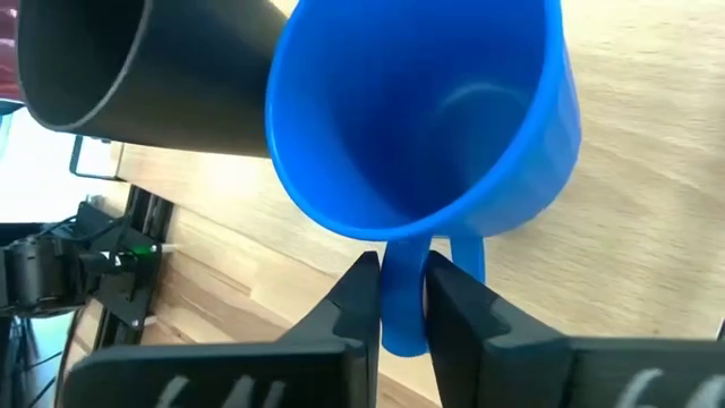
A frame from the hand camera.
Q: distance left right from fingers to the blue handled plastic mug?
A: Right by 1.3cm.
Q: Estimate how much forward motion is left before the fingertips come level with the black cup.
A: 0.7cm.
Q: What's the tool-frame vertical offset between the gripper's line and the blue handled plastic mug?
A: Up by 2.8cm.
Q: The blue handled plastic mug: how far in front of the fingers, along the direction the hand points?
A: 5.8cm.
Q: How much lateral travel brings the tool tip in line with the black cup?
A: Left by 7.0cm.
